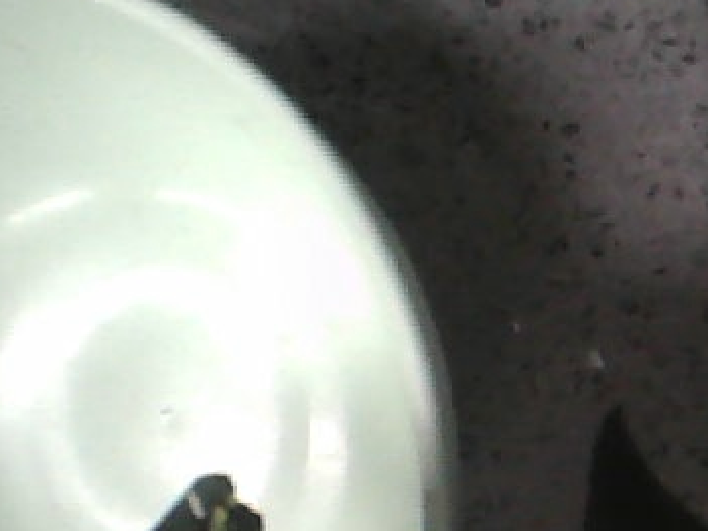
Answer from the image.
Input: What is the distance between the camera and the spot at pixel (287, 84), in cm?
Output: 17.5
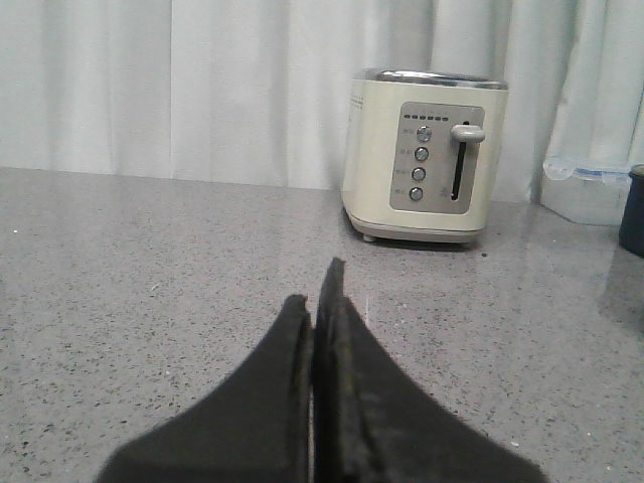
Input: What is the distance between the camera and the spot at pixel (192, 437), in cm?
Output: 6.1
